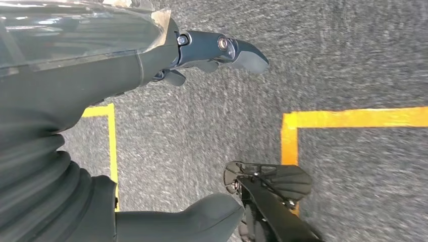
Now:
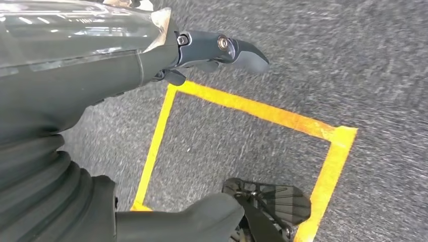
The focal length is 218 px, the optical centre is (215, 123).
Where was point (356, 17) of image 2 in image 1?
out of view
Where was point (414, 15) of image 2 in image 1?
out of view
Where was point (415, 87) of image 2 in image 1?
out of view
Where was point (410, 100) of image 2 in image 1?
out of view
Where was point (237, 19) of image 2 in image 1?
out of view
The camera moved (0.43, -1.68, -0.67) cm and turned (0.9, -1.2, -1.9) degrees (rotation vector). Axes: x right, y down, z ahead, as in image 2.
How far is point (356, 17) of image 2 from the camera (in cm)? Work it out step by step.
In image 1: out of view, so can't triangulate
Depth ≈ 25.5 cm
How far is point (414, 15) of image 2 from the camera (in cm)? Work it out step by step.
In image 1: out of view, so can't triangulate
Depth ≈ 23.4 cm
